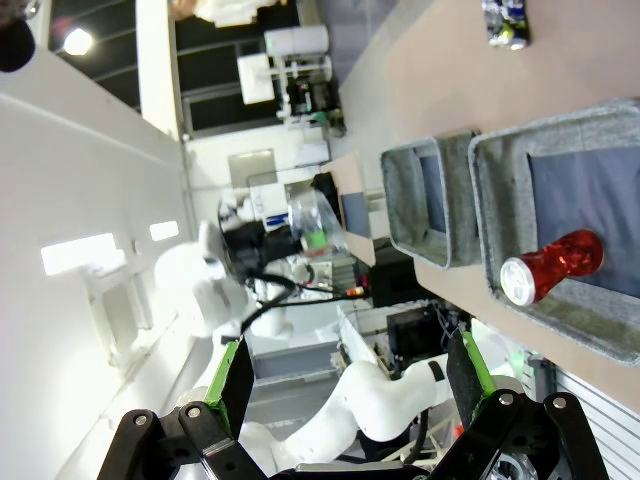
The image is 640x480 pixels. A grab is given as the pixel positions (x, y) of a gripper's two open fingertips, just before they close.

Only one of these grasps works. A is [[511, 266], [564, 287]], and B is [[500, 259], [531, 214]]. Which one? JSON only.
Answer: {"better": "A", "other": "misses"}

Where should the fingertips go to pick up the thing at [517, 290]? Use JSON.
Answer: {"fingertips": [[529, 241], [544, 309]]}

